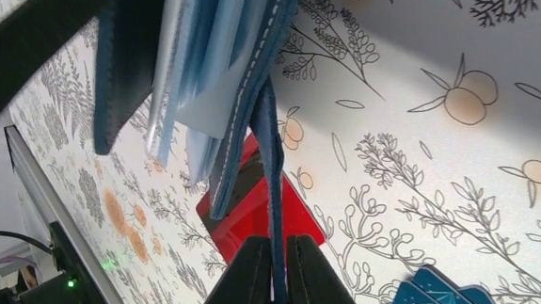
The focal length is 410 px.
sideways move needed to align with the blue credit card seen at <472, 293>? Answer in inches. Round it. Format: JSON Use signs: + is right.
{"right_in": 2}

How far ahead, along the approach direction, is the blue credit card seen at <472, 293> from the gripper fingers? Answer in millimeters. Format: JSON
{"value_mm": 12}

